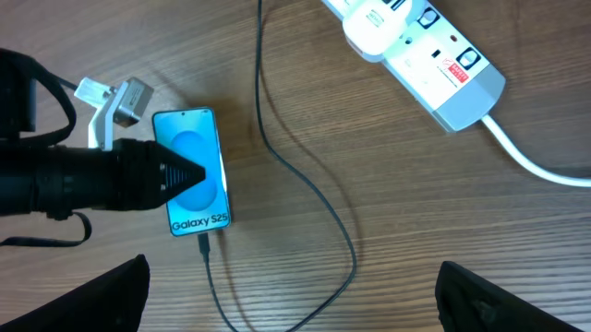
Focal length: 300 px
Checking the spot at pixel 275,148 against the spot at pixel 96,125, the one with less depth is the spot at pixel 96,125.
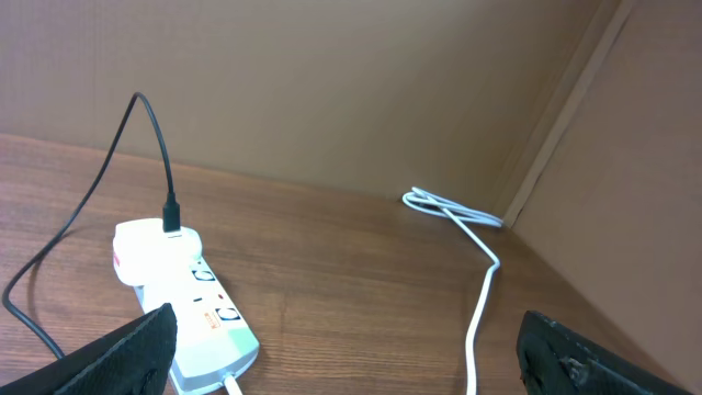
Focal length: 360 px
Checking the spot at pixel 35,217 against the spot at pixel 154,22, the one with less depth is the spot at pixel 35,217.
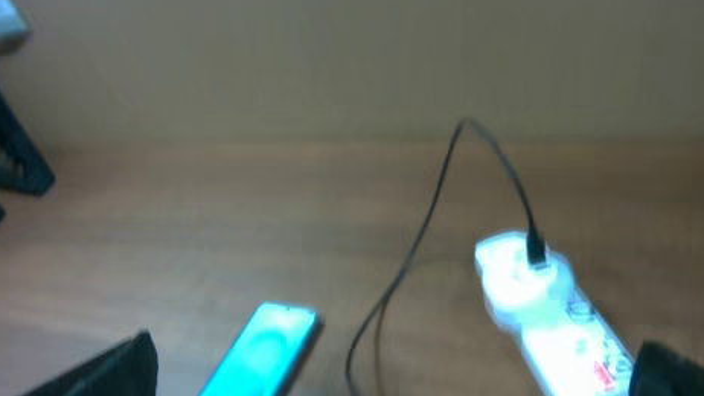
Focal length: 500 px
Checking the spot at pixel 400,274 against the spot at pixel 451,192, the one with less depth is the spot at pixel 400,274.
